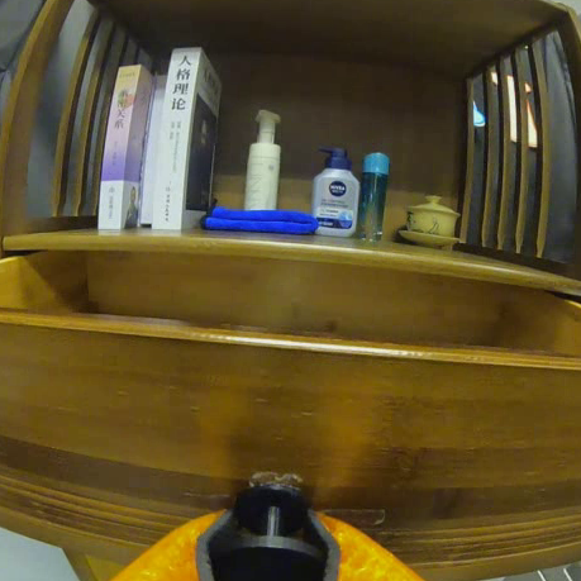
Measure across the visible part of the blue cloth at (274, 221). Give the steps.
Real size ≈ 13.4 cm
Endpoints: (204, 218), (317, 223)
Apparent size = sqrt((317 - 204)^2 + (223 - 218)^2) = 113 px
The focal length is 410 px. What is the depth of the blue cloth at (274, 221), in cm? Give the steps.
Depth = focal length * real size / apparent size = 410 * 13.4 / 113 = 48.6 cm
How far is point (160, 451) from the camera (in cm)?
14.1
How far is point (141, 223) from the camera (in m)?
0.472
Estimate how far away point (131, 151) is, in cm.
39.6
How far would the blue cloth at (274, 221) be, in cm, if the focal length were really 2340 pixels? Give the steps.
Depth = focal length * real size / apparent size = 2340 * 13.4 / 113 = 277.5 cm
